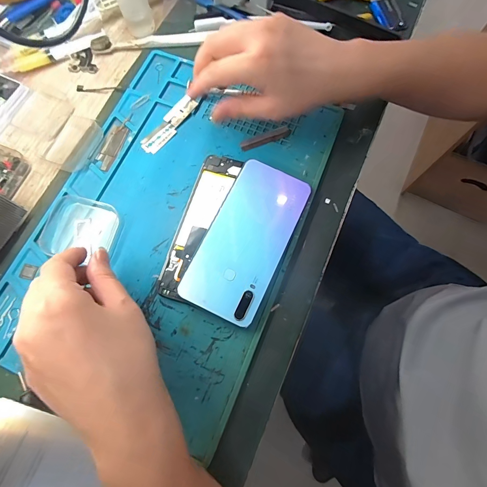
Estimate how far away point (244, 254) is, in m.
0.28
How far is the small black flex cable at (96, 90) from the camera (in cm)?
35.6
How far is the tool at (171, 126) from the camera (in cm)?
32.8
